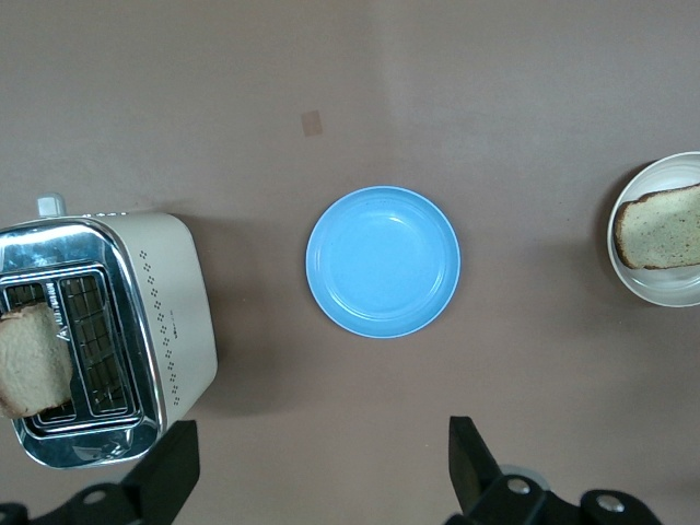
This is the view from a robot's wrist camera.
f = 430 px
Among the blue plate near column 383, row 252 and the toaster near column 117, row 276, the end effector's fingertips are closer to the toaster.
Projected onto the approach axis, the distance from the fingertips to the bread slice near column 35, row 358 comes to 22.5 centimeters.
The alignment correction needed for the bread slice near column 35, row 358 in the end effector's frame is 28.7 centimeters to the left and 4.3 centimeters down.
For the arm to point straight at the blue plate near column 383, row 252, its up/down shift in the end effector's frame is 4.7 centimeters up.
